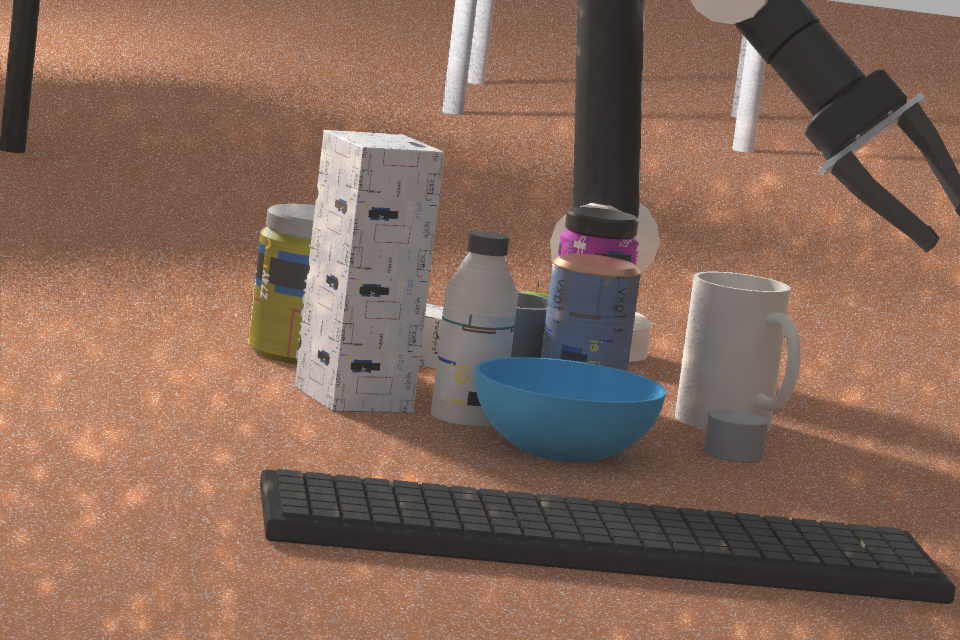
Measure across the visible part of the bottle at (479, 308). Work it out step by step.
Real size ≈ 14.3 cm
Endpoints: (465, 424), (489, 232)
Size in pixels = √((489 - 465)² + (424 - 232)²) = 193 px
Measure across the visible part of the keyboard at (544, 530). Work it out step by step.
Real size ≈ 43.4 cm
Endpoints: (262, 503), (939, 568)
Size in pixels = √((939 - 262)² + (568 - 503)²) = 680 px
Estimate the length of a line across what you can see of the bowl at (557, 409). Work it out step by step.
Real size ≈ 12.5 cm
Endpoints: (479, 401), (655, 420)
Size in pixels = √((655 - 479)² + (420 - 401)²) = 177 px
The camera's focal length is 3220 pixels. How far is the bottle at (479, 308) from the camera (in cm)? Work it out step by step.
Distance = focal length × real size / size in pixels = 3220 × 14.3 / 193 = 238.6 cm
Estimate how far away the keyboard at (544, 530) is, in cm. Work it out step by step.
Distance = focal length × real size / size in pixels = 3220 × 43.4 / 680 = 205.5 cm
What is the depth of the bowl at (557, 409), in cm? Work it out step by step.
Distance = focal length × real size / size in pixels = 3220 × 12.5 / 177 = 227.4 cm
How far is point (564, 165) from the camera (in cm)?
382.1
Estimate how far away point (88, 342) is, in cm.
248.9
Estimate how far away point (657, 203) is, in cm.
360.4
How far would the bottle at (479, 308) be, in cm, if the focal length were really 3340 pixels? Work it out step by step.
Distance = focal length × real size / size in pixels = 3340 × 14.3 / 193 = 247.5 cm
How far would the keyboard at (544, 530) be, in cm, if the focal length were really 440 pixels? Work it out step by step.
Distance = focal length × real size / size in pixels = 440 × 43.4 / 680 = 28.1 cm
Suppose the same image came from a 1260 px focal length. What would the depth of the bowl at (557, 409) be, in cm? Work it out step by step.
Distance = focal length × real size / size in pixels = 1260 × 12.5 / 177 = 89.0 cm
